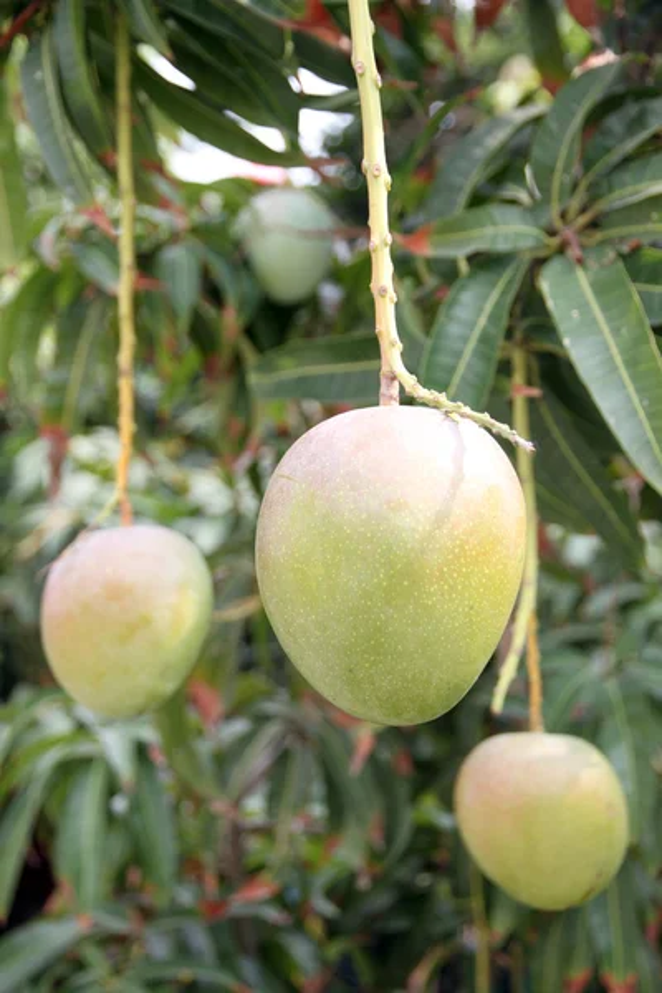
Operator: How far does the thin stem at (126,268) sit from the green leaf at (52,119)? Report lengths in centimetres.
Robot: I get 10.6 centimeters.
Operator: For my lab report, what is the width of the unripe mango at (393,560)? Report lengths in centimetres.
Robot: Approximately 9.3 centimeters.
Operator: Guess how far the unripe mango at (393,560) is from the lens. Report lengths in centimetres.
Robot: I'd estimate 49.9 centimeters.
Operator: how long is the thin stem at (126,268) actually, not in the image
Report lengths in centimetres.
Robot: Somewhere around 23.2 centimeters.
